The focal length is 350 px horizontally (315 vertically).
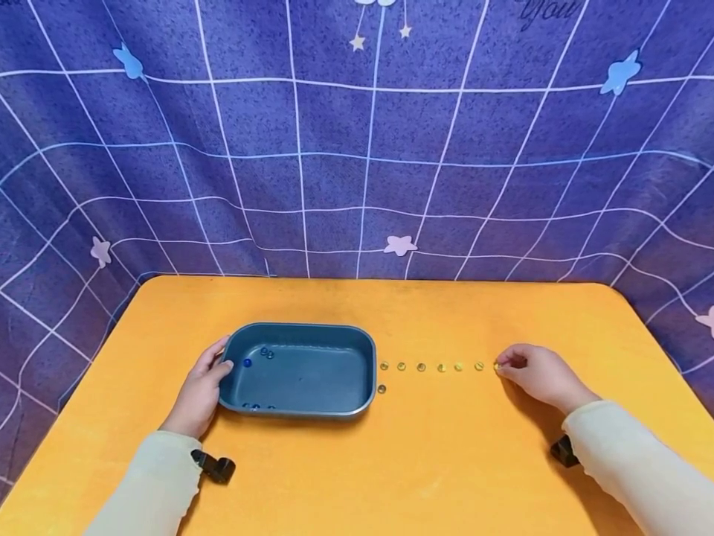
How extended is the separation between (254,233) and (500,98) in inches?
17.40

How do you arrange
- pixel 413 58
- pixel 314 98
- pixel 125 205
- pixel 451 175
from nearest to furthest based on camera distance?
pixel 413 58 → pixel 314 98 → pixel 451 175 → pixel 125 205

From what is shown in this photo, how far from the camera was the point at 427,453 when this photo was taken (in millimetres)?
509

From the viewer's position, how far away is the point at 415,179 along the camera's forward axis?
549 millimetres

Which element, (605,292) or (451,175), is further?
(605,292)

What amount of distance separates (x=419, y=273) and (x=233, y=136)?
0.466 meters

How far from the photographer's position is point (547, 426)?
0.549 m

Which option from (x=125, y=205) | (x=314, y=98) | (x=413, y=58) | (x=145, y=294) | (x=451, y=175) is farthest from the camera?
(x=145, y=294)

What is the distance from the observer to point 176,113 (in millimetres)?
470

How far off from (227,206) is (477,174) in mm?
426

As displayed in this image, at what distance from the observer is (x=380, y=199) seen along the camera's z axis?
1.953ft

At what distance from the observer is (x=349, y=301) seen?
2.373 feet

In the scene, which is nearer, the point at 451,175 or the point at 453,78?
the point at 453,78

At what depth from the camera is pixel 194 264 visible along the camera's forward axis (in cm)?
74.5

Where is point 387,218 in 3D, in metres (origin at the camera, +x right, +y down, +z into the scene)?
(0.054, -0.097, 0.632)

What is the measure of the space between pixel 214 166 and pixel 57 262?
30.2 cm

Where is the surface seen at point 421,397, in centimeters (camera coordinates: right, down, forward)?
(10.2, 22.8, 57.4)

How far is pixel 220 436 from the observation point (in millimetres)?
511

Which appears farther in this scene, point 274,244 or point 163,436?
point 274,244

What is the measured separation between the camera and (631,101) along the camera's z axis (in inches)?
19.54

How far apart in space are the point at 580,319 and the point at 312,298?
0.501 meters

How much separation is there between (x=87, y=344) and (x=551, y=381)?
746 mm

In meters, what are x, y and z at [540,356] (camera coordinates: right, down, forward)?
(0.264, 0.142, 0.535)
